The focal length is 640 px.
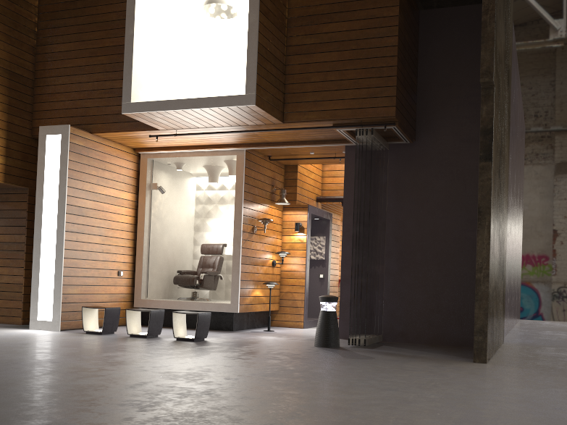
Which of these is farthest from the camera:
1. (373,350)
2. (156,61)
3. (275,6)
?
(156,61)

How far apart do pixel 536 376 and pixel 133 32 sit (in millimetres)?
6758

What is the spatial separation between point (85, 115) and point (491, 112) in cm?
629

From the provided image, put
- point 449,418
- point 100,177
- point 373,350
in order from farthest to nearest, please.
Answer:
point 100,177 → point 373,350 → point 449,418

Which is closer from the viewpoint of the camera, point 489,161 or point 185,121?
point 489,161

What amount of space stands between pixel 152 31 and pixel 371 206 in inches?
158

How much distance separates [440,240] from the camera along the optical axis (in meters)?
9.45

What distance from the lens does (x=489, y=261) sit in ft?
23.7

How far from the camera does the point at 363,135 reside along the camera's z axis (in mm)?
8892

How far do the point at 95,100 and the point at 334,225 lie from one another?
6630 millimetres

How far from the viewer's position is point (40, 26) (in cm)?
1097

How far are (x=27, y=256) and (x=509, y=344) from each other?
7881 mm

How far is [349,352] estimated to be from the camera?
311 inches

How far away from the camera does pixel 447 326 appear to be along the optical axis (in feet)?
30.4

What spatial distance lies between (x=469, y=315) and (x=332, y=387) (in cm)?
467

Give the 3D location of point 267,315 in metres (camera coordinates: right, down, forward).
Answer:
(-0.30, 1.92, 11.92)

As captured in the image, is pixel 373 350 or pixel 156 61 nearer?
pixel 373 350

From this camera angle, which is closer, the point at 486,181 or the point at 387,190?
the point at 486,181

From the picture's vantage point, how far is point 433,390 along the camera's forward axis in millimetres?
5101

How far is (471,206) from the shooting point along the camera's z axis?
934 centimetres

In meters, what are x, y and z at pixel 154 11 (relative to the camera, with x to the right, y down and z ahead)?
(-1.83, -2.86, 9.54)

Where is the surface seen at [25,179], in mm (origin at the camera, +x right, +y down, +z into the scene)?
(-4147, -511, 10655)

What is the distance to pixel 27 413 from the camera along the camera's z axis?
12.6 ft
